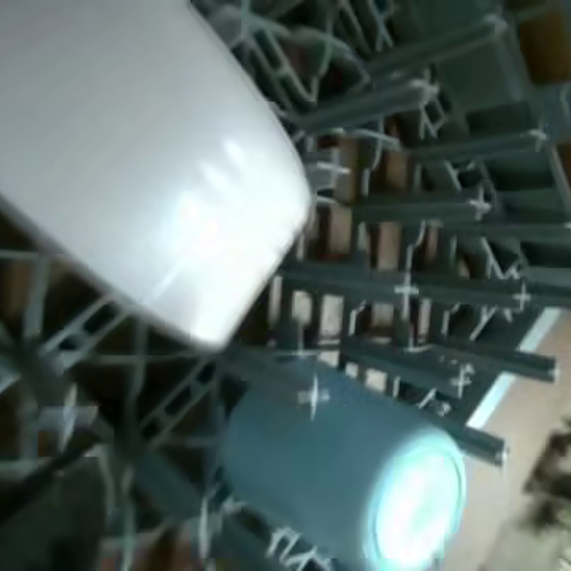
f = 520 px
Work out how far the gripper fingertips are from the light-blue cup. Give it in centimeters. About 9.3 cm.
